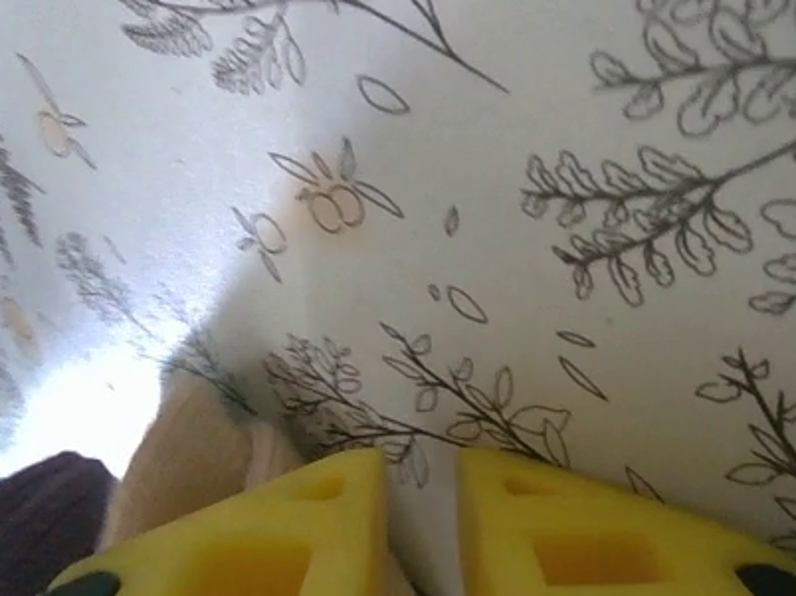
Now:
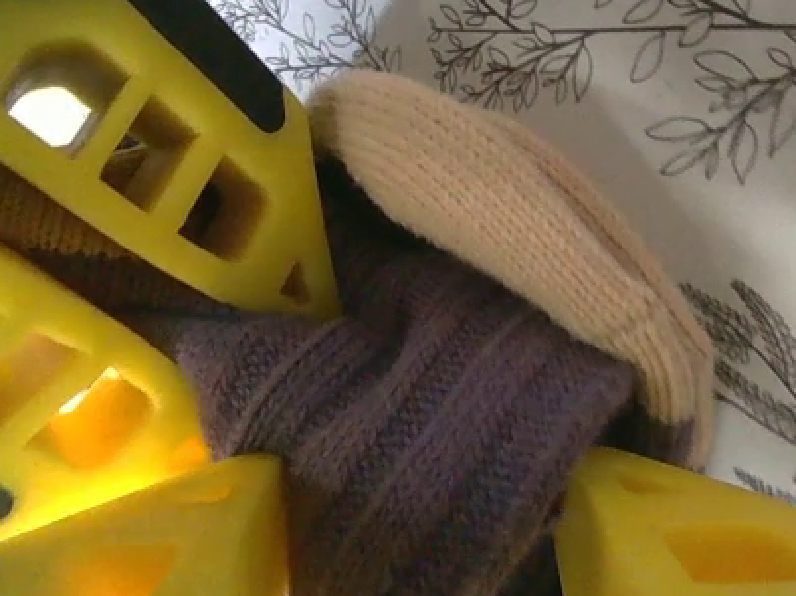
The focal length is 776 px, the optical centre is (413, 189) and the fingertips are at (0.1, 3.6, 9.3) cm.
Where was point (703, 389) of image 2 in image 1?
out of view
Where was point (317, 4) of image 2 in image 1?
[159, 309]
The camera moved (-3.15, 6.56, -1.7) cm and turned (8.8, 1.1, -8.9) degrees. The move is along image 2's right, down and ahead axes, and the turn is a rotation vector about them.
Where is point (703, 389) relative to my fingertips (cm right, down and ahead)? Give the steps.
Same point in image 1: out of view, so can't triangulate
Depth ≈ 9.0 cm
Right of the camera = (x - centre x) · depth / focal length = (703 - 413) · 9.0 / 776 = 3.4 cm
Down from the camera = (y - centre y) · depth / focal length = (389 - 189) · 9.0 / 776 = 2.3 cm
Offset = (right, down, depth) - fingertips = (3.4, 2.3, 9.0) - (0.1, 3.6, 9.3) = (3.3, -1.3, -0.3) cm
Between the fingers? maybe
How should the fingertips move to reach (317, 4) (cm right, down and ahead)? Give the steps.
Same point in image 1: (159, 309)
Lens distortion: small
Without the rotation = (159, 309) rotated by (-8.8, -1.1, 8.9) degrees = (108, 391)
Disparity in y = 391 - 4 = 387 px
Pixels from centre = 391 - 189 = 202 px
Depth = (focal length · move down - pixels from centre · move ahead) / disparity = (776 · 6.56 - 202 · (-1.7)) / 387 = (5090.56 - (-343.4)) / 387 = 5433.96 / 387 = 14.0 cm
Right of the camera = (x - centre x) · depth / focal length = (317 - 413) · 14.0 / 776 = -1.7 cm
Down from the camera = (y - centre y) · depth / focal length = (4 - 189) · 14.0 / 776 = -3.3 cm
Offset = (right, down, depth) - fingertips = (-1.7, -3.3, 14.0) - (0.1, 3.6, 9.3) = (-1.8, -6.9, 4.7) cm
Between the fingers? no
